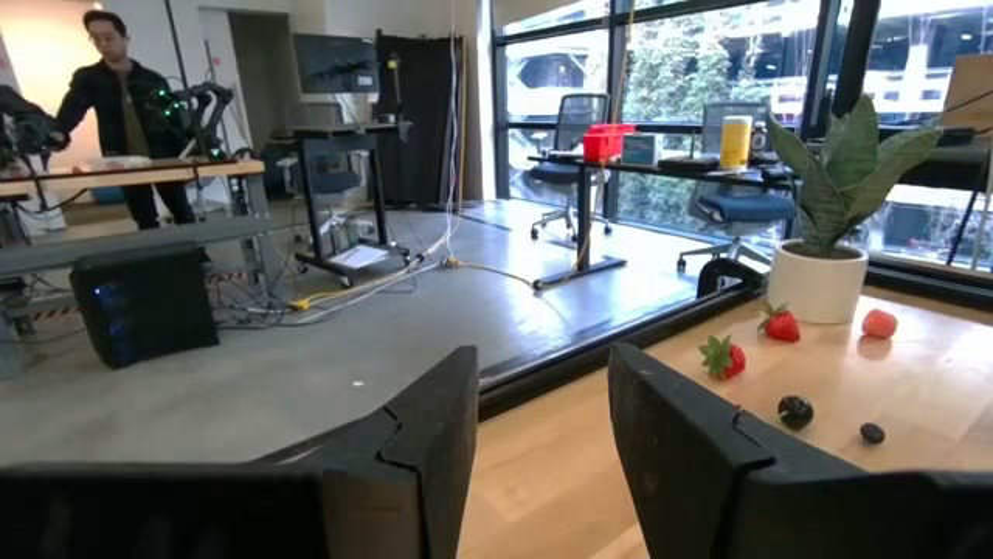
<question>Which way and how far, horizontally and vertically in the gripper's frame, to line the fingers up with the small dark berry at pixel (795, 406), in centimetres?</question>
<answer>Right 22.0 centimetres and down 16.8 centimetres</answer>
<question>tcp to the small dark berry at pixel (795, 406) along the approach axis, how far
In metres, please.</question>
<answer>Roughly 0.240 metres</answer>
